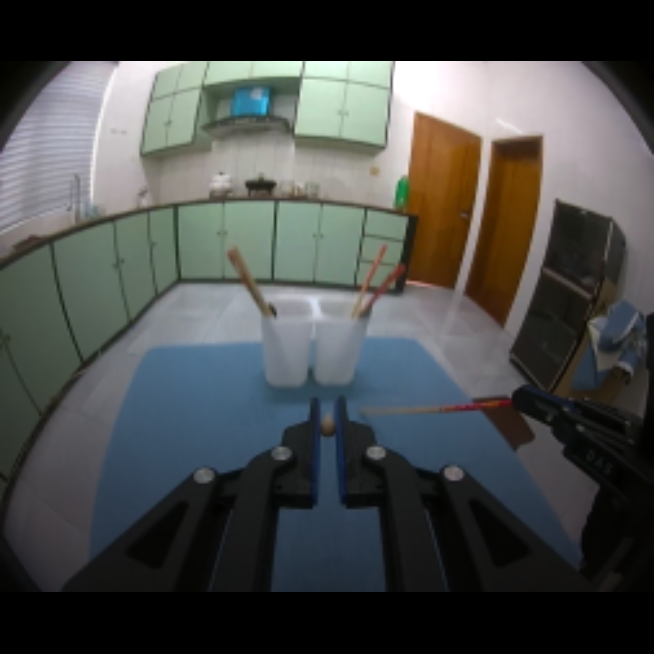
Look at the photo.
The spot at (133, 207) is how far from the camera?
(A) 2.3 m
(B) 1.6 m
B
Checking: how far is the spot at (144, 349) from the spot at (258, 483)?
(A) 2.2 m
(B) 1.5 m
B
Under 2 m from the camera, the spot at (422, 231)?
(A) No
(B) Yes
A
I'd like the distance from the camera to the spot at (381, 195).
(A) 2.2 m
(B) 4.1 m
A
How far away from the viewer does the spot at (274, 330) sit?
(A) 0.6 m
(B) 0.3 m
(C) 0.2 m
B
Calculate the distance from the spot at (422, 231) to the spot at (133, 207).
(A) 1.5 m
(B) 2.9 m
B
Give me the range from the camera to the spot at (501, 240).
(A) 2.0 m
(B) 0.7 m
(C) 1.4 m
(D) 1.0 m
A
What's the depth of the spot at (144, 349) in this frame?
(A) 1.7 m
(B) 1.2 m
B
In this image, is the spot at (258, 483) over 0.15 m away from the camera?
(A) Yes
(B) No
B
